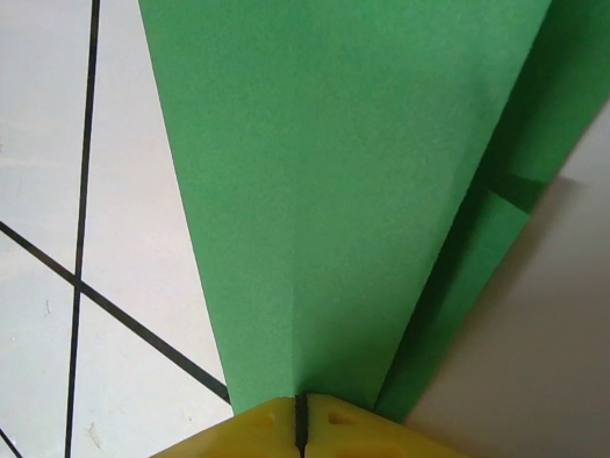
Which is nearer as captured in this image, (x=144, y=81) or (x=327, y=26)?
(x=327, y=26)

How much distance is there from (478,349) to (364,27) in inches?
2.11

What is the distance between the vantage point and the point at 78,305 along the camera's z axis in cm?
14.6

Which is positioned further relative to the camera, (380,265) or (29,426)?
(29,426)

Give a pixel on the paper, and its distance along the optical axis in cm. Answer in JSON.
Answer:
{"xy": [328, 179], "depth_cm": 8.1}

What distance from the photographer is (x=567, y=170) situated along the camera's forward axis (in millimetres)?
63

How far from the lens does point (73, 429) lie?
158 millimetres

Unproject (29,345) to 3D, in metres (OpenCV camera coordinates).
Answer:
(-0.107, 0.045, 0.173)

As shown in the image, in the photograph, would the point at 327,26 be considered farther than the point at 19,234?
No

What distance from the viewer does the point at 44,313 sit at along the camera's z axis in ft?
0.53

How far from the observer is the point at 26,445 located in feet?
0.61

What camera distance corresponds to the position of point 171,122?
109 millimetres

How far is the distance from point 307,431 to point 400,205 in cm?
3.9

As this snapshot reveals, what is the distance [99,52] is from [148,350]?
0.08 metres

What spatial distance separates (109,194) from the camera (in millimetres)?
129

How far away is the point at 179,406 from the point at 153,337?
0.02 m

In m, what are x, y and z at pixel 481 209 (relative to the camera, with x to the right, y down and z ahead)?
(0.026, -0.003, 0.068)

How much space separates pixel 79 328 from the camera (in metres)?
0.15
